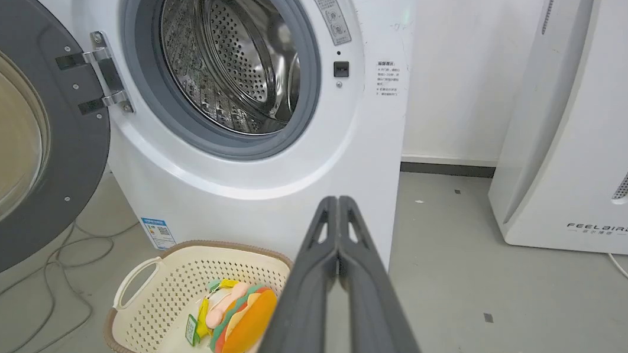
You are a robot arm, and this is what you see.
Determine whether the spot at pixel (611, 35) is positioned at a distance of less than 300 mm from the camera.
No
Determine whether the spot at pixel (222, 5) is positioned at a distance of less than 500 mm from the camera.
No
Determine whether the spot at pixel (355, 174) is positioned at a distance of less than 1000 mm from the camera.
Yes
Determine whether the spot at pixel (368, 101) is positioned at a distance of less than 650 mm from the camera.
Yes
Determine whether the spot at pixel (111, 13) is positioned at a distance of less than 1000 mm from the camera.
Yes
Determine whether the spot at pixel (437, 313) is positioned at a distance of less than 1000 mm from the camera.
Yes
